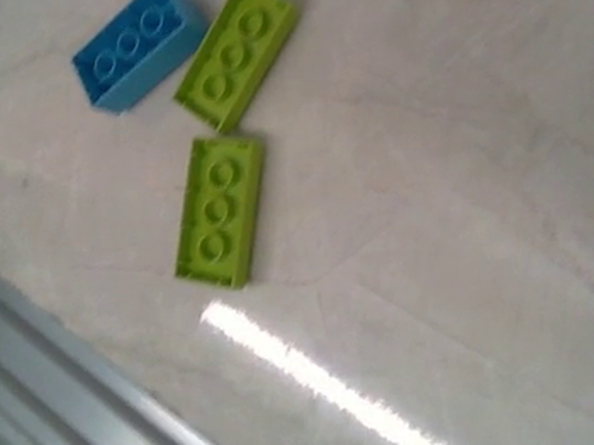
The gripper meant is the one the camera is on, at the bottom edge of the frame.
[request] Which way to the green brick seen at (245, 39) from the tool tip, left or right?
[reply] left
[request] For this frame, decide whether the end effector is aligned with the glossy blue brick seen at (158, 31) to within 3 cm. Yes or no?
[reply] no
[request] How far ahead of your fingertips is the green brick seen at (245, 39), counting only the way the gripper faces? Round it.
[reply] 22 cm
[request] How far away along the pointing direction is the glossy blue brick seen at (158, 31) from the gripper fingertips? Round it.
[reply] 23 cm
